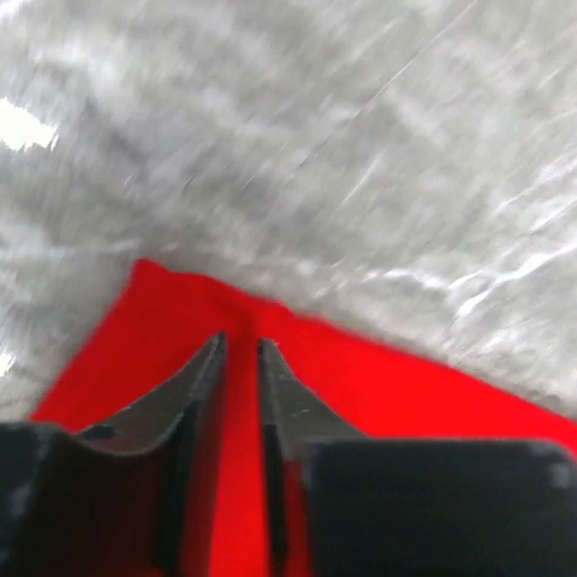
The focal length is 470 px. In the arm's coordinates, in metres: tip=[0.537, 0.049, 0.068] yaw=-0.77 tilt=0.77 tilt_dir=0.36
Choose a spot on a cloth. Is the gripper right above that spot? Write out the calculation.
Cloth: at (397, 396)
Spot straight below the gripper: (202, 313)
Error right in the image ≈ 0.101 m
Error up in the image ≈ -0.051 m
Image right, in the arm's axes = (cos(yaw), sin(yaw)) = (cos(-0.77), sin(-0.77)) = (0.718, -0.696)
Image up, in the arm's axes = (-sin(yaw), cos(yaw)) = (0.696, 0.718)
Move = error right * image right + error up * image up = 0.101 * (0.718, -0.696) + (-0.051) * (0.696, 0.718) = (0.037, -0.107) m
New position = tip + move = (0.537, 0.049) + (0.037, -0.107) = (0.574, -0.058) m
Distance to move = sqrt(0.037^2 + (-0.107)^2) = 0.113 m
Lined up (within 0.02 m)? 0.113 >= 0.02, so no
